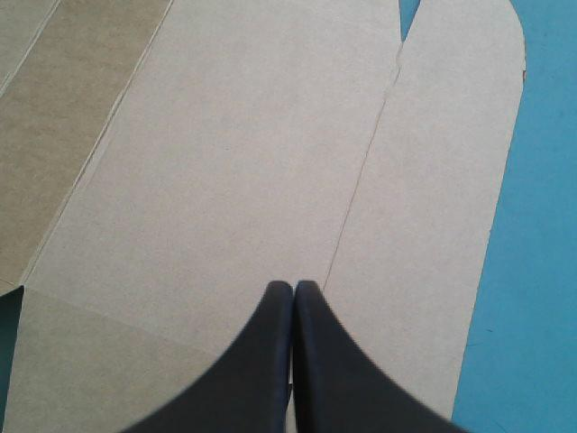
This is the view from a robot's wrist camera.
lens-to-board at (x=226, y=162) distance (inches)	12.7
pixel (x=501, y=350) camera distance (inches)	11.5
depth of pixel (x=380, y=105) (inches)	13.5
